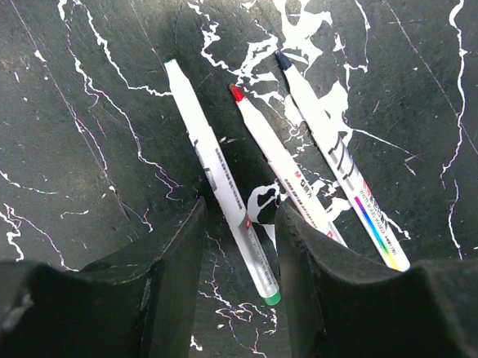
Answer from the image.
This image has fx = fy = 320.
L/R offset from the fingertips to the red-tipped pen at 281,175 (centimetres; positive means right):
+1.8
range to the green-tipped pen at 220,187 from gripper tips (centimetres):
1.6
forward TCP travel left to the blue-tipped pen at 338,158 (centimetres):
0.8
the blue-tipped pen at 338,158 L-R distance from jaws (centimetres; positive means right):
+4.3
